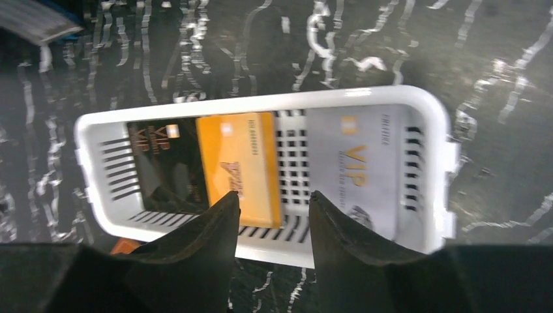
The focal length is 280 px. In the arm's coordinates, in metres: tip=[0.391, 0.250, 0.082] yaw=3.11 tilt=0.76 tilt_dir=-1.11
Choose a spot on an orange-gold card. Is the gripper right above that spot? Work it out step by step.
Orange-gold card: at (237, 135)
Where the gripper would land: (304, 170)
Gap right in the image: about -0.050 m
Gap up in the image: about 0.023 m
Image right, in the arm's axes = (cos(yaw), sin(yaw)) = (cos(3.11), sin(3.11)) = (-1.000, 0.032)
Image up, in the arm's axes = (-sin(yaw), cos(yaw)) = (-0.032, -1.000)
Move = gap right * image right + gap up * image up = -0.050 * (-1.000, 0.032) + 0.023 * (-0.032, -1.000) = (0.049, -0.025) m
Target = tip + move = (0.391, 0.250) + (0.049, -0.025) = (0.440, 0.225) m
Distance to move = sqrt(0.049^2 + (-0.025)^2) = 0.055 m
Lined up (within 0.02 m)? 0.055 >= 0.02, so no
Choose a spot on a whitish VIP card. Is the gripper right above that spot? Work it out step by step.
Whitish VIP card: at (354, 137)
Where the gripper would land: (304, 170)
Gap right in the image: about 0.033 m
Gap up in the image: about 0.026 m
Image right, in the arm's axes = (cos(yaw), sin(yaw)) = (cos(3.11), sin(3.11)) = (-1.000, 0.032)
Image up, in the arm's axes = (-sin(yaw), cos(yaw)) = (-0.032, -1.000)
Move = gap right * image right + gap up * image up = 0.033 * (-1.000, 0.032) + 0.026 * (-0.032, -1.000) = (-0.034, -0.025) m
Target = tip + move = (0.391, 0.250) + (-0.034, -0.025) = (0.357, 0.225) m
Distance to move = sqrt((-0.034)^2 + (-0.025)^2) = 0.042 m
Lined up (within 0.02 m)? 0.042 >= 0.02, so no
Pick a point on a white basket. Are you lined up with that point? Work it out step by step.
White basket: at (277, 246)
Where the gripper would land: (304, 170)
Gap right in the image: about -0.011 m
Gap up in the image: about -0.047 m
Image right, in the arm's axes = (cos(yaw), sin(yaw)) = (cos(3.11), sin(3.11)) = (-1.000, 0.032)
Image up, in the arm's axes = (-sin(yaw), cos(yaw)) = (-0.032, -1.000)
Move = gap right * image right + gap up * image up = -0.011 * (-1.000, 0.032) + (-0.047) * (-0.032, -1.000) = (0.013, 0.047) m
Target = tip + move = (0.391, 0.250) + (0.013, 0.047) = (0.404, 0.297) m
Distance to move = sqrt(0.013^2 + 0.047^2) = 0.049 m
Lined up (within 0.02 m)? 0.049 >= 0.02, so no
